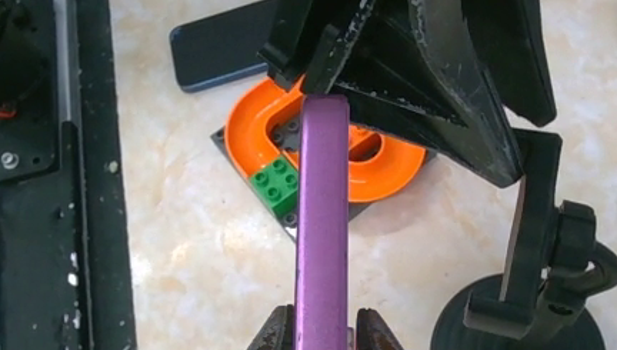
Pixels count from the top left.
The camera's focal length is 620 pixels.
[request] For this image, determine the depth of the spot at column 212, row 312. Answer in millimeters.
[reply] 443 mm, roughly.
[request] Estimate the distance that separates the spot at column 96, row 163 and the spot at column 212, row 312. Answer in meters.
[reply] ~0.177 m
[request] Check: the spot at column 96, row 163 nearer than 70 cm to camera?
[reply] yes
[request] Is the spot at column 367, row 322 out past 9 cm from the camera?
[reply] yes
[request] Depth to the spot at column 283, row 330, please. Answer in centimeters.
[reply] I'd estimate 12.2 cm.
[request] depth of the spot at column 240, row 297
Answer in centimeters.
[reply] 44.5 cm from the camera.
